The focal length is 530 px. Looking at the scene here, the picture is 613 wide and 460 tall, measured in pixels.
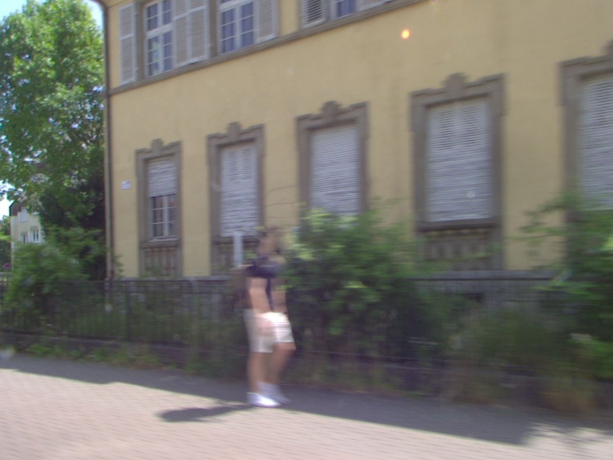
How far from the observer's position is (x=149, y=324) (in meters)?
8.21

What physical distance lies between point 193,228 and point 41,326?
4177mm

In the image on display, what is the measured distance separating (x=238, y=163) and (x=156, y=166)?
8.73 feet

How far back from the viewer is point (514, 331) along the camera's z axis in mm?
6047

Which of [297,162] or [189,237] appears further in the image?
[189,237]

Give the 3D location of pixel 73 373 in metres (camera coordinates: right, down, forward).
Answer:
(-3.30, 1.94, 7.21)

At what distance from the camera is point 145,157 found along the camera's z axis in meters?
13.4

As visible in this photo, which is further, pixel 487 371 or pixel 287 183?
pixel 287 183

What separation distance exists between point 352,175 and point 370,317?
173 inches

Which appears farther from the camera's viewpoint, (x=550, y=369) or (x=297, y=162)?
(x=297, y=162)

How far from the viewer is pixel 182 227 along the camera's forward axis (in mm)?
12600

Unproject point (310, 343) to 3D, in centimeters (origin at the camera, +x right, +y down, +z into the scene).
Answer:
(4, 135, 653)

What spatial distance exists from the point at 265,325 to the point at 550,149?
5.80 meters

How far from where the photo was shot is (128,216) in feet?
44.6

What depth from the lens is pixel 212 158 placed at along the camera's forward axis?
12.3m

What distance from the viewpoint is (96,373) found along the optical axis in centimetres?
726

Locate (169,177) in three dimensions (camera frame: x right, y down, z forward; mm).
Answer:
(-3429, -1256, 13185)

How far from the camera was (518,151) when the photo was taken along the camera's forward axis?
901 centimetres

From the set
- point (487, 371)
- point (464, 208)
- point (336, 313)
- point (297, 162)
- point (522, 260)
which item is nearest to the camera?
point (487, 371)

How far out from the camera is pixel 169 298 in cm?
840

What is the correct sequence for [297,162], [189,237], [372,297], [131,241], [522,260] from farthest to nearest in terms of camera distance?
1. [131,241]
2. [189,237]
3. [297,162]
4. [522,260]
5. [372,297]

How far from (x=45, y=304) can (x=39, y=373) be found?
2548 mm

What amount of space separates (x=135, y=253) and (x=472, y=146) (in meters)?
8.52
